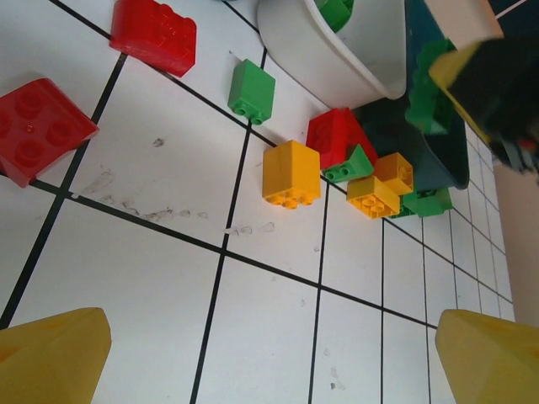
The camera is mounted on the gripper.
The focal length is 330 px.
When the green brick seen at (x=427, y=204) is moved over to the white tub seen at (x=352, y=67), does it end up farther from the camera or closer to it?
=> closer
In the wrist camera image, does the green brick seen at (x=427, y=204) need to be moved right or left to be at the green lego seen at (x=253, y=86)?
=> left
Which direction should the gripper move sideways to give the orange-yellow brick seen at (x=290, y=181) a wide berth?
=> left
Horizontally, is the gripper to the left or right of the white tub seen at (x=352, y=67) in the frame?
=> left
